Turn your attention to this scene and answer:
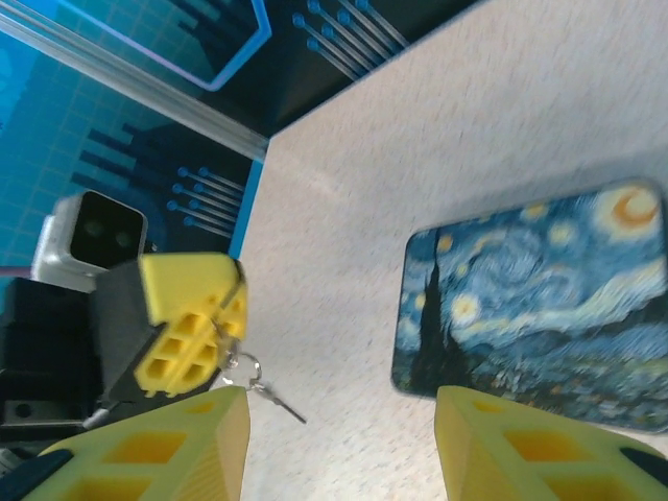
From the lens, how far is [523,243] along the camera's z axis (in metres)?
0.258

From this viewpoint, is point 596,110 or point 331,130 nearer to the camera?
point 596,110

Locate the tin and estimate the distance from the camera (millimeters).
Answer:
[531,314], 239 millimeters

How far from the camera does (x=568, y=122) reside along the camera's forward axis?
1.127 feet

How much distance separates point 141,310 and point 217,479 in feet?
0.357

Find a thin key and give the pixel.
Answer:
(278, 401)

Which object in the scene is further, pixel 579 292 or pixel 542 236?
pixel 542 236

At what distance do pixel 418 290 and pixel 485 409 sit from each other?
0.780 ft

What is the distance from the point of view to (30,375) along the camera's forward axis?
16.4 cm

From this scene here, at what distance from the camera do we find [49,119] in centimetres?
68.2

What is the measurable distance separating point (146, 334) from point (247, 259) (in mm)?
601

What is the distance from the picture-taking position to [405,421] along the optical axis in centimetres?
37.3

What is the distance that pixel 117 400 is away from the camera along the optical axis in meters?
0.165

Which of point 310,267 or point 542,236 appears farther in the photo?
point 310,267

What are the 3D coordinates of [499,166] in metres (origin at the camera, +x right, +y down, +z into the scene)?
(0.155, -0.083, 0.385)

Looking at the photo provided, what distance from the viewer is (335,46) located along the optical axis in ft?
2.016

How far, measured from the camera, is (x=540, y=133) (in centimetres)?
36.2

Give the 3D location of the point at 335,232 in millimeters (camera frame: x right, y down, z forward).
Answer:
(0, -31, 559)

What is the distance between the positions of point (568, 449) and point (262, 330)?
1.927ft
